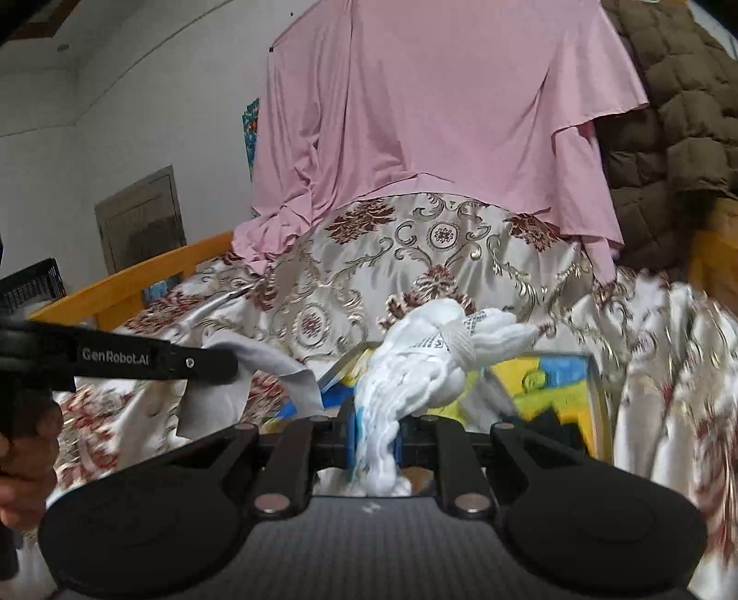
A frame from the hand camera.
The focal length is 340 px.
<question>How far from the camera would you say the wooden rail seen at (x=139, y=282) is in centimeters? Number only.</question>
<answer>61.9</answer>
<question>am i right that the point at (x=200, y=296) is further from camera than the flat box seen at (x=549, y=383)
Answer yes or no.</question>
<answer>yes</answer>
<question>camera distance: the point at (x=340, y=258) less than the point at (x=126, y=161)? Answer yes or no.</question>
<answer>yes</answer>
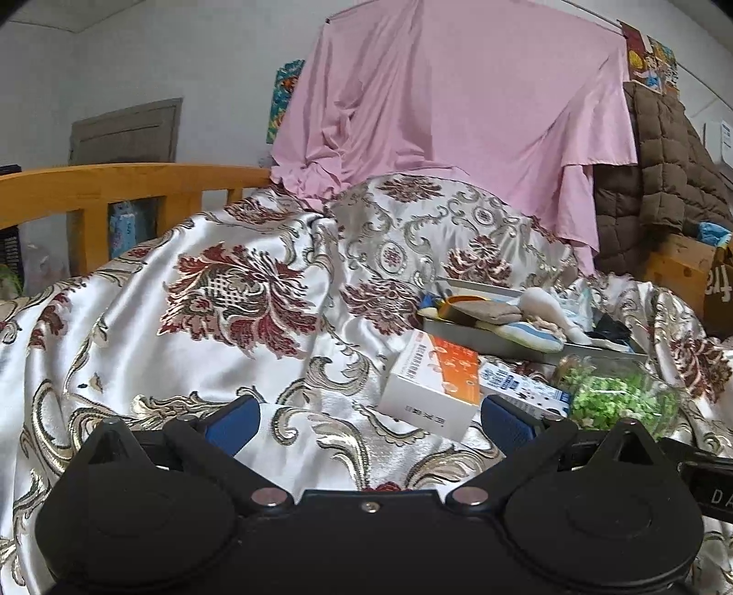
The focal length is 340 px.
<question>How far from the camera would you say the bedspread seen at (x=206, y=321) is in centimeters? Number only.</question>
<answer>25.5</answer>
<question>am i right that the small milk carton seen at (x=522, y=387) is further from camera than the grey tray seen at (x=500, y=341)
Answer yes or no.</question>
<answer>no</answer>
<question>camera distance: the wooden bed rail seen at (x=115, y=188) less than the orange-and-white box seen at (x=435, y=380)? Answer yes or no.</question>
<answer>no</answer>
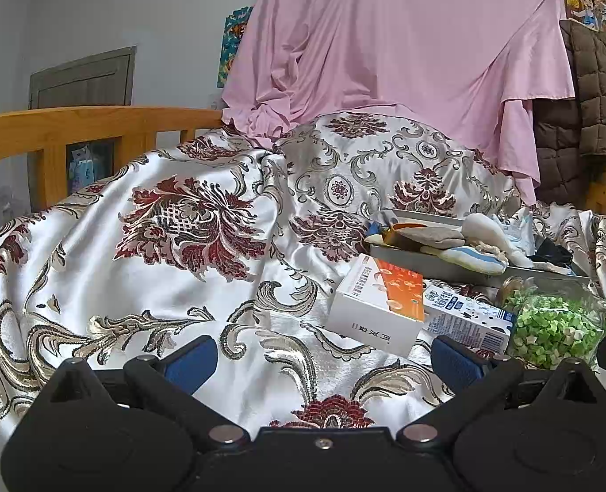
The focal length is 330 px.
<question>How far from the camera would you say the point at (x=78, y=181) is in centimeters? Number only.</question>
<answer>145.6</answer>
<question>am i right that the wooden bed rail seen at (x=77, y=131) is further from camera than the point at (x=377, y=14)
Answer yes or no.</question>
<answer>no</answer>
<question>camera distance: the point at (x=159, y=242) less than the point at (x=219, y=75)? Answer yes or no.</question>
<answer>yes</answer>
